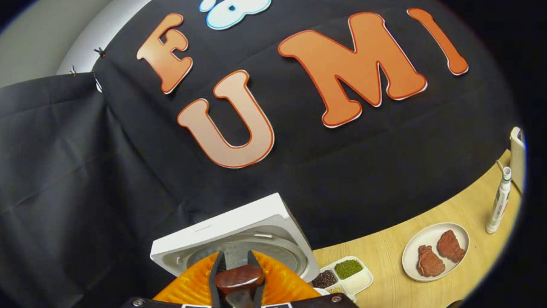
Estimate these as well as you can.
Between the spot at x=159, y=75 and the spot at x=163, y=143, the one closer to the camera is the spot at x=159, y=75.
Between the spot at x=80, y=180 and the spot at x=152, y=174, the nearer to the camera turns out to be the spot at x=80, y=180.
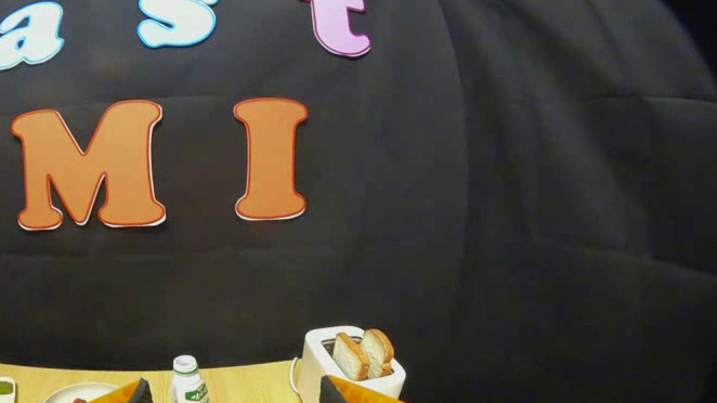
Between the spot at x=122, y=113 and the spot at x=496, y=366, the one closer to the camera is the spot at x=122, y=113.
